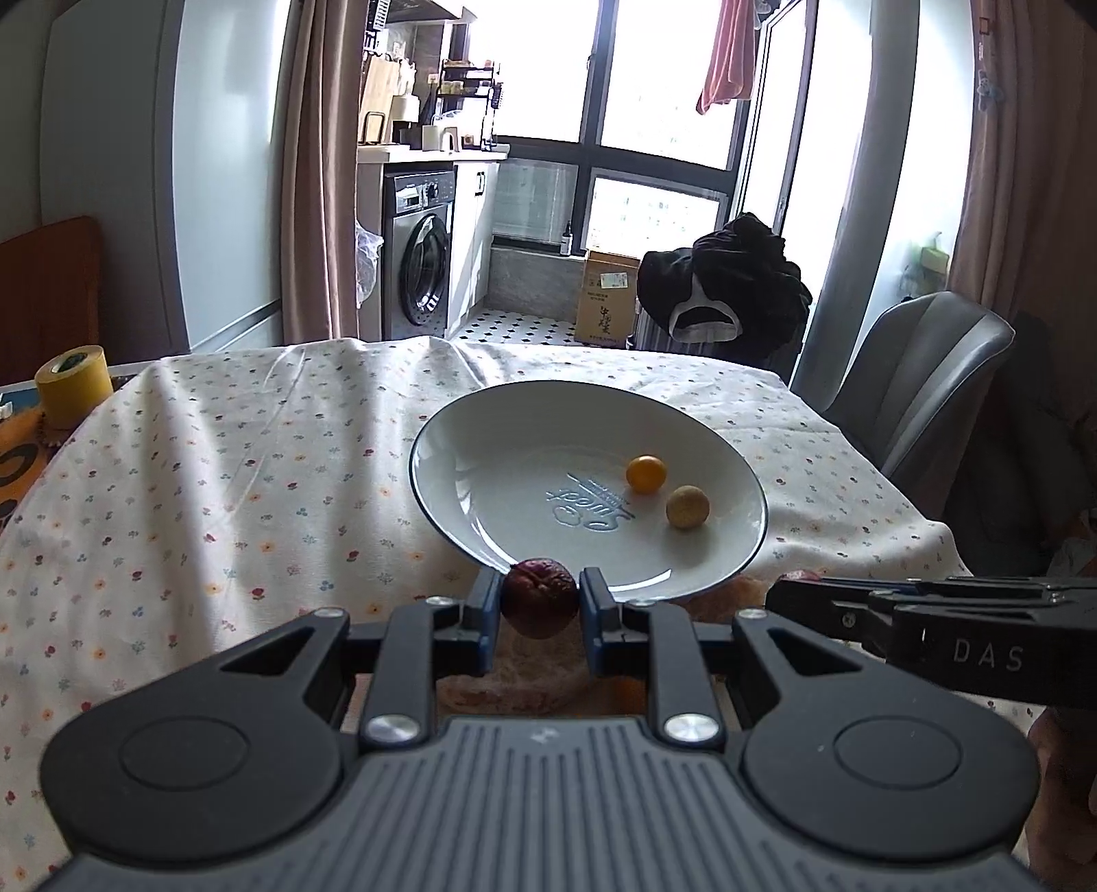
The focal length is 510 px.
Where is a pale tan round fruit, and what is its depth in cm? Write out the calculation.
Pixel: (688, 508)
Edge pixels: (688, 485), (688, 530)
Size in the image = 530 − 485 = 45 px
Actual size ≈ 2.7 cm
Distance = focal length × actual size ÷ size in the image = 510 × 2.7 ÷ 45 = 30.6 cm
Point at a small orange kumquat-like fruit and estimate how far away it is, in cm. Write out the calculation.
Pixel: (646, 473)
Edge pixels: (624, 475), (666, 475)
Size in the image = 666 − 624 = 42 px
Actual size ≈ 2.7 cm
Distance = focal length × actual size ÷ size in the image = 510 × 2.7 ÷ 42 = 32.8 cm
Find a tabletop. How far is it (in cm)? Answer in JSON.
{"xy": [227, 480], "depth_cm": 28.9}
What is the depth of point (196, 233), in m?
0.715
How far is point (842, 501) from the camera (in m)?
0.354
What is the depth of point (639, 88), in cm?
213.4
